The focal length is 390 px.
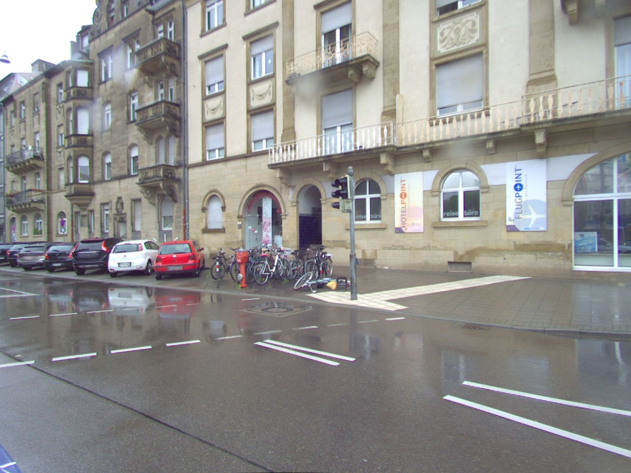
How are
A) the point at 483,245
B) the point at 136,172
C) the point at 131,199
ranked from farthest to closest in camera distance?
1. the point at 136,172
2. the point at 131,199
3. the point at 483,245

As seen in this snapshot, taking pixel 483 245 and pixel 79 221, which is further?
pixel 79 221

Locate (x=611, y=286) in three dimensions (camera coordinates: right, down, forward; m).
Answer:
(8.31, 1.36, 11.73)

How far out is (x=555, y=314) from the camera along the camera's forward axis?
499 inches

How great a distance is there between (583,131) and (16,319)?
15.5 metres

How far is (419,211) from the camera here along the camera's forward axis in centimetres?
1494

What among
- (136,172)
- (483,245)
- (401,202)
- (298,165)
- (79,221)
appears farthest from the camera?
(79,221)

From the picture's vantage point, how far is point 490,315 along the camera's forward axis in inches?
537

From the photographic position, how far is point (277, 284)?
42.5 feet

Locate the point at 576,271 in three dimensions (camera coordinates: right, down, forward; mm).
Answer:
(7790, 1025, 12385)

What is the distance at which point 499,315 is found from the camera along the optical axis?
13.5 meters

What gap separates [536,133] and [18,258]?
81.0 feet

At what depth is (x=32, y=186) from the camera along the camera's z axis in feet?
113

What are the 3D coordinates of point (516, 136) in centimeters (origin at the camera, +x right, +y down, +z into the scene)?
(638, -311, 1307)

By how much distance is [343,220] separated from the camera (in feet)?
55.0

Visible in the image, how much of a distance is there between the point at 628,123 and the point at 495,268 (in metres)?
5.31

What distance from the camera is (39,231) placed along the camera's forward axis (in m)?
34.2

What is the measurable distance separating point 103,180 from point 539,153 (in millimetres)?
27565

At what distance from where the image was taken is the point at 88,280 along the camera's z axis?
16093 mm

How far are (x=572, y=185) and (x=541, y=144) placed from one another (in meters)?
1.50

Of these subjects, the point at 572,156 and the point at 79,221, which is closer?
the point at 572,156

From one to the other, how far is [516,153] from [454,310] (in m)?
5.48

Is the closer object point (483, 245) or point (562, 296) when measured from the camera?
point (562, 296)
